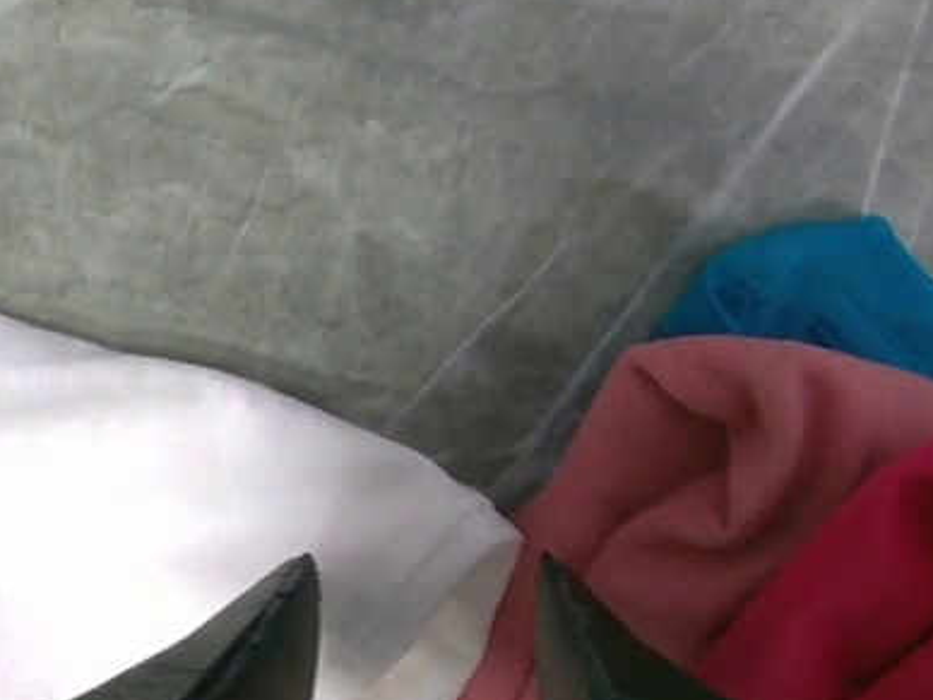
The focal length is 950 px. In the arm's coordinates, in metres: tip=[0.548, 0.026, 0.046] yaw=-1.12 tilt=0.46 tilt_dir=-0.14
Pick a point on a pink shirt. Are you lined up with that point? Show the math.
Pink shirt: at (703, 467)
Going straight down, the gripper lands at: (411, 551)
Error right in the image ≈ 0.044 m
Error up in the image ≈ 0.017 m
Image right, in the arm's axes = (cos(yaw), sin(yaw)) = (cos(-1.12), sin(-1.12)) = (0.436, -0.900)
Image up, in the arm's axes = (-sin(yaw), cos(yaw)) = (0.900, 0.436)
Move = error right × image right + error up × image up = 0.044 × (0.436, -0.900) + 0.017 × (0.900, 0.436) = (0.034, -0.032) m
New position = tip + move = (0.548, 0.026) + (0.034, -0.032) = (0.582, -0.006) m
Distance to move = √(0.034² + (-0.032)²) = 0.047 m
Lined up (within 0.02 m)? 0.047 ≥ 0.02, so no
